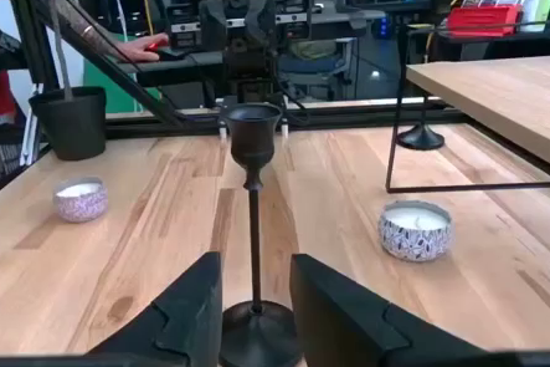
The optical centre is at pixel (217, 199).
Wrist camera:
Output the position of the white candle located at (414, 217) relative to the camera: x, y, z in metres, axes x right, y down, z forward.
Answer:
(0.175, 0.017, 0.373)
